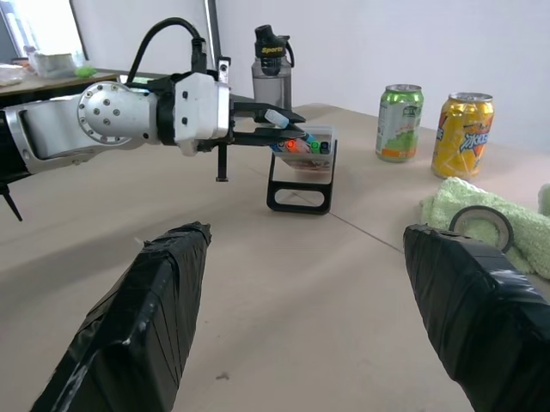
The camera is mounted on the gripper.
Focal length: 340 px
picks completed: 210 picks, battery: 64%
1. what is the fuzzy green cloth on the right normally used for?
wiping or drying things
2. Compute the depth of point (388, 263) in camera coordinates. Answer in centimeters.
About 32 cm from the camera.
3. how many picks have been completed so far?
210 picks have been completed so far.
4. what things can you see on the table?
two drink cans, a bottle, a clear container with colorful things in it, a green towel and a roll of tape
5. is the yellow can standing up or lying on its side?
the yellow can is standing upright.
